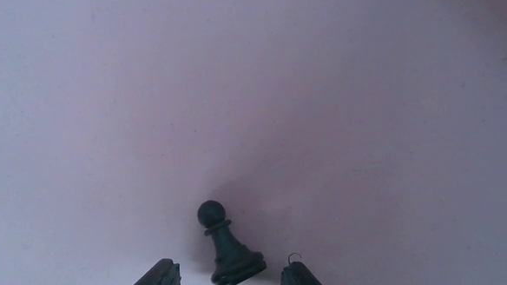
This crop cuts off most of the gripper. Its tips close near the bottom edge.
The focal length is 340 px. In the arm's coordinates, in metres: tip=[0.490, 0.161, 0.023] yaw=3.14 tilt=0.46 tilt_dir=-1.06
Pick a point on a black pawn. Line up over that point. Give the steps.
Black pawn: pixel (238, 263)
Where the gripper would land: (233, 279)
Error right in the picture ≈ 0.001 m
Error up in the picture ≈ 0.004 m
Picture right, in the arm's axes = (cos(yaw), sin(yaw)) = (cos(3.14), sin(3.14)) = (-1.000, 0.002)
Picture up, in the arm's axes = (-sin(yaw), cos(yaw)) = (-0.002, -1.000)
Move = error right × picture right + error up × picture up = 0.001 × (-1.000, 0.002) + 0.004 × (-0.002, -1.000) = (-0.001, -0.004) m
Target = tip + move = (0.490, 0.161) + (-0.001, -0.004) = (0.489, 0.157) m
Distance to move = √((-0.001)² + (-0.004)²) = 0.004 m
Lined up to begin with (within 0.02 m)? 0.004 < 0.02, so yes
